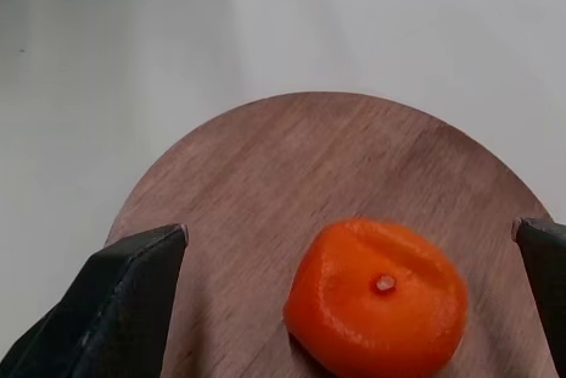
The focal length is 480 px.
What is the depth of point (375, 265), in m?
0.11
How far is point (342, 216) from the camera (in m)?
0.14
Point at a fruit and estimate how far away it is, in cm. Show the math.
Position in the image: (376, 304)
Edges: (303, 258), (451, 354)
Apparent size = √((451 - 303)² + (354 - 258)²) = 176 px
Physical size ≈ 3.8 cm
Depth = focal length × physical size / apparent size = 480 × 3.8 / 176 = 10.4 cm
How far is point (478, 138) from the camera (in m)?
0.18
